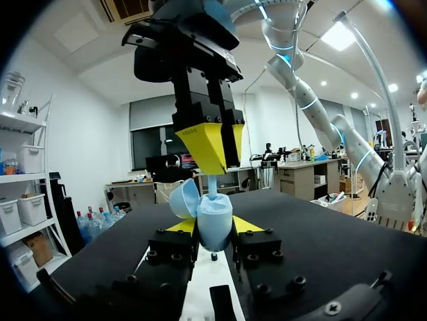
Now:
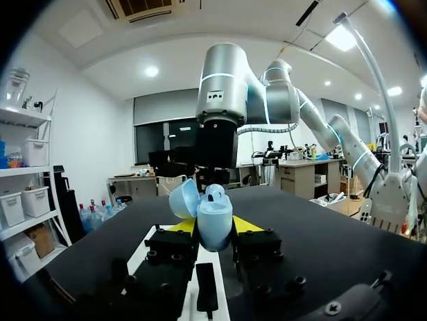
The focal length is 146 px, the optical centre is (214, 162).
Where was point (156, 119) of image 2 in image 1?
[152, 124]
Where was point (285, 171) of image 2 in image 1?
[285, 173]
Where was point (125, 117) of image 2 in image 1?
[121, 123]
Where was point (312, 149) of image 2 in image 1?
[311, 150]
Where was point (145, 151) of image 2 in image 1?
[142, 156]
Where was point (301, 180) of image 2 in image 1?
[300, 181]
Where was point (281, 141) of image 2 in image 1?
[279, 143]
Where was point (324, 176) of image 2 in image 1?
[323, 177]
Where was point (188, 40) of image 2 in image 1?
hidden
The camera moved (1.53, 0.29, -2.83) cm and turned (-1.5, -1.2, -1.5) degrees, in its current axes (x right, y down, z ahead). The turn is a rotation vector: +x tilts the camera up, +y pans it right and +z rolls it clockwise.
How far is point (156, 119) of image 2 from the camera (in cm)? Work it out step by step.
In image 1: (152, 124)
Lens distortion: too large to triangulate
Estimated depth ≈ 290.7 cm
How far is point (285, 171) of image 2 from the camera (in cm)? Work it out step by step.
In image 1: (285, 173)
Lens distortion: too large to triangulate
Estimated depth ≈ 186.1 cm
